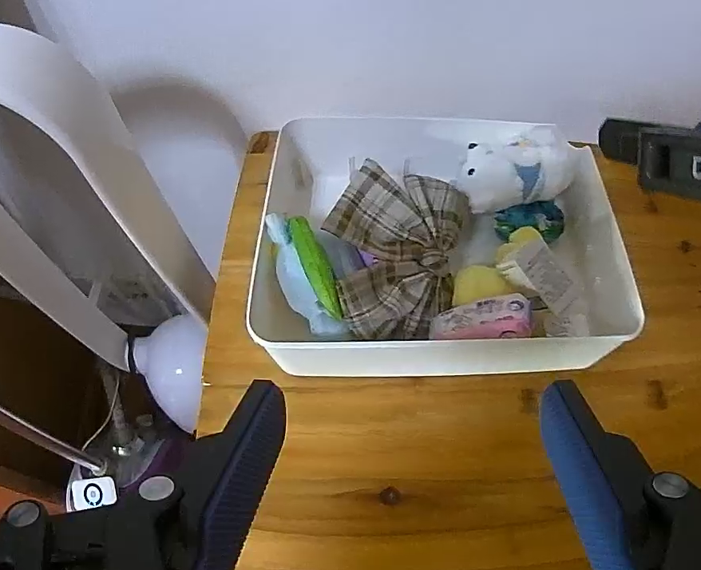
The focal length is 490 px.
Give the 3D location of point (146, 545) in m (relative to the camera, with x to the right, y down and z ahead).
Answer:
(-0.035, 0.043, 0.067)

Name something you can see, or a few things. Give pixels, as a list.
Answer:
- pack (482, 320)
- paper tag (546, 273)

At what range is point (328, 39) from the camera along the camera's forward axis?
0.42m

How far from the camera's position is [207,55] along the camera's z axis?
438mm

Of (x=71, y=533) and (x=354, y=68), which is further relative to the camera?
(x=354, y=68)

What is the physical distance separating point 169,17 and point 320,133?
0.635ft

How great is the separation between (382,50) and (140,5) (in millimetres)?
244

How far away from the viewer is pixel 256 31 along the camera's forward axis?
0.42 meters

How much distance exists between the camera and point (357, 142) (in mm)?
440

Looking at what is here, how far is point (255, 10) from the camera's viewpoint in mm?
398

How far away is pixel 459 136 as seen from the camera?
0.43 m

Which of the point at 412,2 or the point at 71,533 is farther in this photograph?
the point at 412,2

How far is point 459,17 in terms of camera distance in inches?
15.51

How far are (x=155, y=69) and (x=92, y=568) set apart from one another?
49.2 cm

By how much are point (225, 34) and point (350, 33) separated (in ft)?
0.40

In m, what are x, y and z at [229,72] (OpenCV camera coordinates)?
(-0.127, -0.212, 0.453)

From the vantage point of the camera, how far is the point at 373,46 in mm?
426
